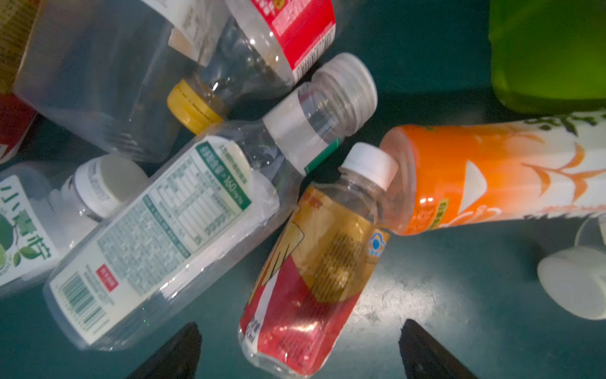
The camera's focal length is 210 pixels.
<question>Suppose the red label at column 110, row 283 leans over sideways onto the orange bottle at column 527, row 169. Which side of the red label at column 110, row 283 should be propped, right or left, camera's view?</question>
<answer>right</answer>
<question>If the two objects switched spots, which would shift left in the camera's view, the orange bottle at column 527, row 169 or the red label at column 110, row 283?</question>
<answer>the orange bottle</answer>
